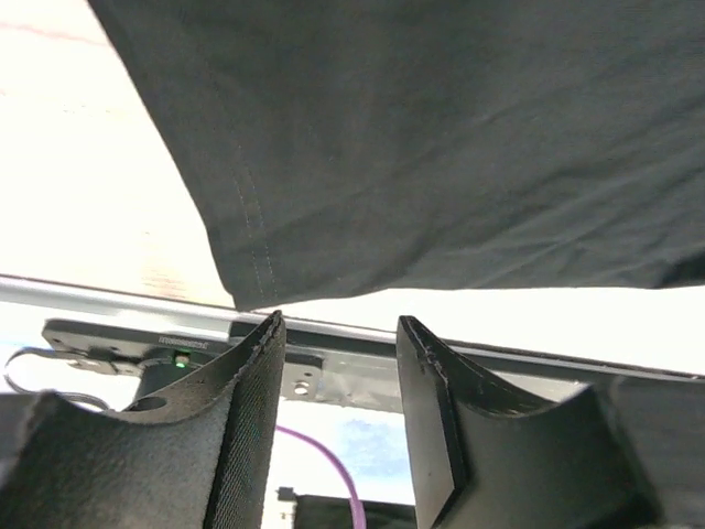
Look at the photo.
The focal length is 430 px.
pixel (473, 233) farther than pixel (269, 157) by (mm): 26
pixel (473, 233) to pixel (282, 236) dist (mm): 90
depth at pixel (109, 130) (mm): 168
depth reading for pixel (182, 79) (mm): 147
